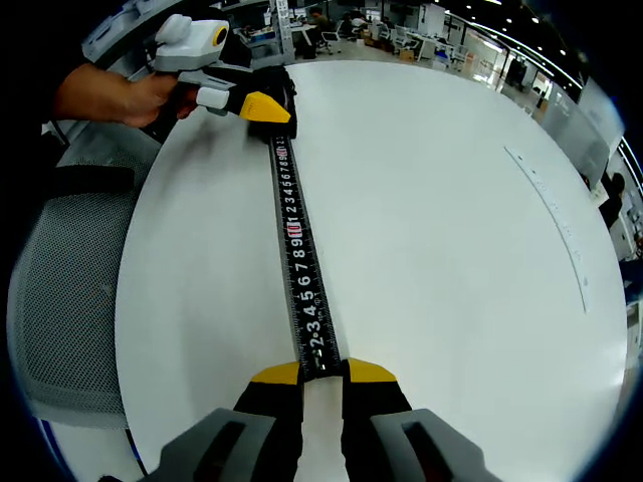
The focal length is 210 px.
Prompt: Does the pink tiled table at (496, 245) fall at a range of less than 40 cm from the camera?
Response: I can't answer that: there isn't a pink tiled table in the photo.

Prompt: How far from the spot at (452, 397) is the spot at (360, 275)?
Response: Straight line: 12.5 cm.

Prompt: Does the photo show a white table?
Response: Yes

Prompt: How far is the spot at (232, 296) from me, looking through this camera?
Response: I'd estimate 15.2 cm.

